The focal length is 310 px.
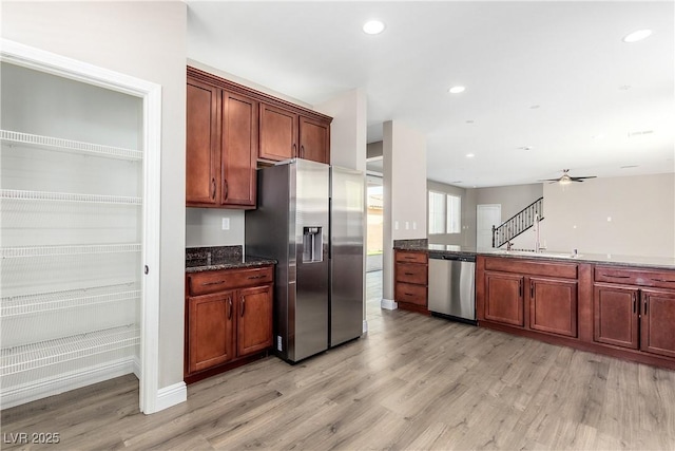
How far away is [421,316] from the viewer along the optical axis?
4.33 meters

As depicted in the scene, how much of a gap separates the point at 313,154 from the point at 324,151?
18 cm

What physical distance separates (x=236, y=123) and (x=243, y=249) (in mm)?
1305

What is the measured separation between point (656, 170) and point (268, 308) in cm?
1108

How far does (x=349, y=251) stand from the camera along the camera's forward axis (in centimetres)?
328

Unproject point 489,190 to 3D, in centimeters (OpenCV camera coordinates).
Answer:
(610, -139, 1237)

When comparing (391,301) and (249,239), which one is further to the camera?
(391,301)

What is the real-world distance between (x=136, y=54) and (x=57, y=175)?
1.12 meters

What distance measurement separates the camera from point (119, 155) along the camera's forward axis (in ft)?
7.34

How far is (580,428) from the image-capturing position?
1.93 m

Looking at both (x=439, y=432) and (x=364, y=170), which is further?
(x=364, y=170)

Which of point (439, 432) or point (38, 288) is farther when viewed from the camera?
point (38, 288)

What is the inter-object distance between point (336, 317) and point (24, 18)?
9.95 feet

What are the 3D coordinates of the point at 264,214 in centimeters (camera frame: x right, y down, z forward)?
(-73, -10, 307)

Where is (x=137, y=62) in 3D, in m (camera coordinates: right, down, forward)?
(-1.31, -1.07, 2.03)

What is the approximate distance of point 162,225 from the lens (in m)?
2.11

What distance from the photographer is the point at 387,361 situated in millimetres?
2877

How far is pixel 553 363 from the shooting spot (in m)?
2.85

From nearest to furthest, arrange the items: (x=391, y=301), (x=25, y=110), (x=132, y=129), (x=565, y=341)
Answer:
(x=25, y=110), (x=132, y=129), (x=565, y=341), (x=391, y=301)

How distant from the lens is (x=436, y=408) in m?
2.14

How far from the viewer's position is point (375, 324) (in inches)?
156

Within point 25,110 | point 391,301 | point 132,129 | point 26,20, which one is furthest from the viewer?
point 391,301

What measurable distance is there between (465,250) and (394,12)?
2944 mm
